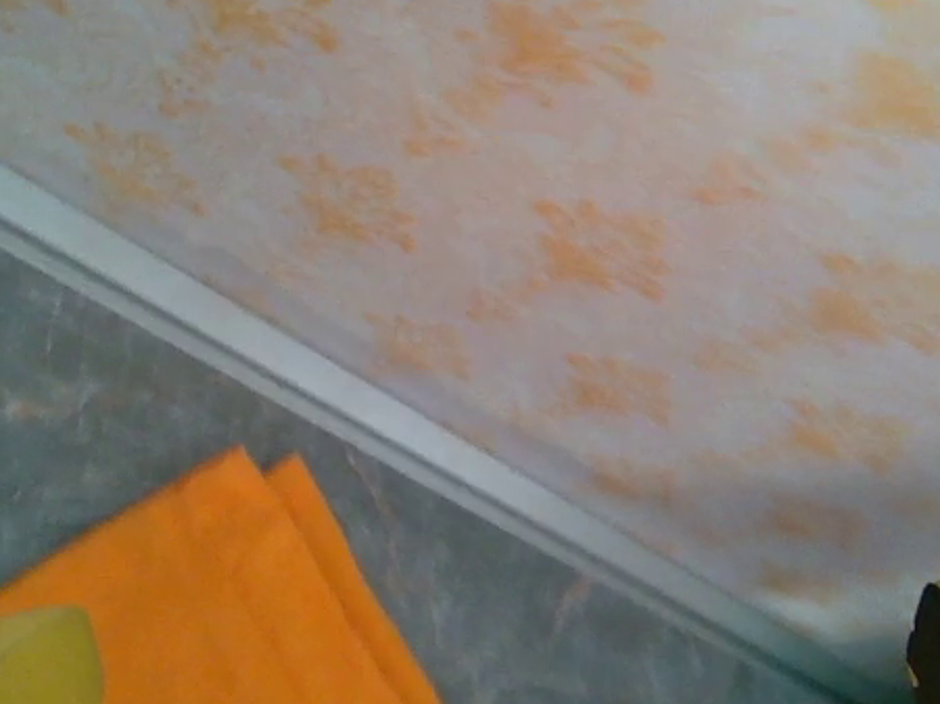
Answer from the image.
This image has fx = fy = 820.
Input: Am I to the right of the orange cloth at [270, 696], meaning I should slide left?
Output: Yes
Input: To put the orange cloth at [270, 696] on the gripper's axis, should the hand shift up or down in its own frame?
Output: Down
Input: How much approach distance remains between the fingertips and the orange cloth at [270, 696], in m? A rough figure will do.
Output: About 0.15 metres
